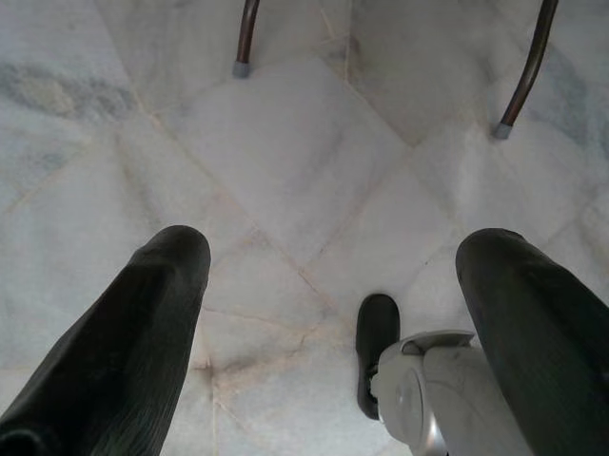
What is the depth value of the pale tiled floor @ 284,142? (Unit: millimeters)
Approx. 651 millimeters
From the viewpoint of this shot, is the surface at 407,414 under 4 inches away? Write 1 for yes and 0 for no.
0
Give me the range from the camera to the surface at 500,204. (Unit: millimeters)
Approx. 648 millimeters
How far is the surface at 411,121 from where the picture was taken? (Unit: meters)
Approx. 0.659 meters
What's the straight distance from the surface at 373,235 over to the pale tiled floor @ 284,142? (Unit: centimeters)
Approx. 21.3 centimeters
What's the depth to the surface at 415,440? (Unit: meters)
Approx. 0.259 meters
